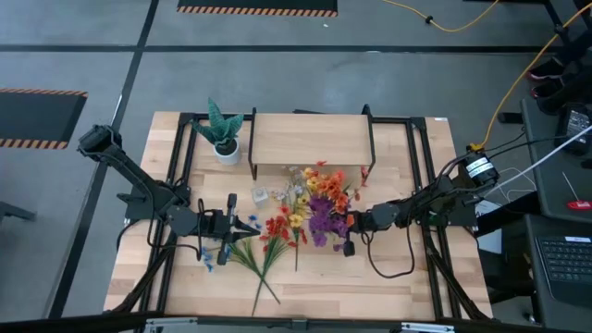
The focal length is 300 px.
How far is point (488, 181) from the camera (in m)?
0.67
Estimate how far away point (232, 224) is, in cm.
76.4
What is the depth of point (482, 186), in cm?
67.1
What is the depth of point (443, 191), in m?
0.70
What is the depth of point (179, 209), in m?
0.67
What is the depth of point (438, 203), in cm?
89.5
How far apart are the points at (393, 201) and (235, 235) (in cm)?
45.6
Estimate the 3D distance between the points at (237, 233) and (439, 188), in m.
0.51
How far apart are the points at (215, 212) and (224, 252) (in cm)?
10.4
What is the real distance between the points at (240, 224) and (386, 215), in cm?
38.2
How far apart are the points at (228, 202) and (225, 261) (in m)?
0.15
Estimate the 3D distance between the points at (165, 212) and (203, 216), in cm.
9.4
